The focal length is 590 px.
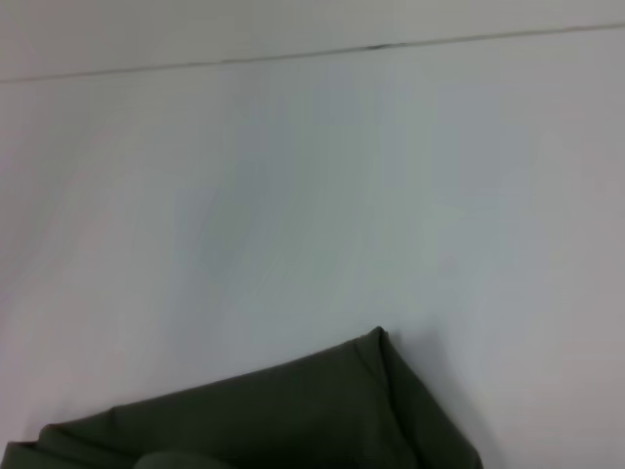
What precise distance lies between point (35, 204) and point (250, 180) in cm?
17.4

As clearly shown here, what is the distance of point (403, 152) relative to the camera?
34.0 centimetres

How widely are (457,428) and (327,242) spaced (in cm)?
12.0

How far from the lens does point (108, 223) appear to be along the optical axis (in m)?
0.400

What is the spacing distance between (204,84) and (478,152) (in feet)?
0.677

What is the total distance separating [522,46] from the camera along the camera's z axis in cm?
34.2

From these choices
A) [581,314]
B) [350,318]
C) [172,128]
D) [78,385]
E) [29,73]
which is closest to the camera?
[581,314]

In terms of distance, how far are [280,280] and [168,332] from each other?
0.074 m

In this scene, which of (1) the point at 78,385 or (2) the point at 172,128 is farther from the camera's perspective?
(2) the point at 172,128

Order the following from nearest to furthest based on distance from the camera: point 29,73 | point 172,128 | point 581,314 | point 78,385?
point 581,314 < point 78,385 < point 172,128 < point 29,73

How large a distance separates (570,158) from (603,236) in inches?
1.80

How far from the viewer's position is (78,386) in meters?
0.352

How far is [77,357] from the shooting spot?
361mm

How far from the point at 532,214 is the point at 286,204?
138 mm

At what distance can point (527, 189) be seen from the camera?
0.997ft

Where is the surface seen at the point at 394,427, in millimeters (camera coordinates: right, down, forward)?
(34, 85, 265)

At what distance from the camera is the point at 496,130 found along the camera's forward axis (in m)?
0.325

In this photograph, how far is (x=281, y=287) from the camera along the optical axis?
331 millimetres

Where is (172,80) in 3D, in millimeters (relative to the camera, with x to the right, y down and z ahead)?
(-108, -115, 439)

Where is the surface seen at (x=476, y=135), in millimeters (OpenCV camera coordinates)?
(87, -56, 328)

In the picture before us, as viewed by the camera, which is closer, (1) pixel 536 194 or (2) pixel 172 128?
(1) pixel 536 194

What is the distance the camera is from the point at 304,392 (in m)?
0.284

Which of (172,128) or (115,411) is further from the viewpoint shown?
(172,128)
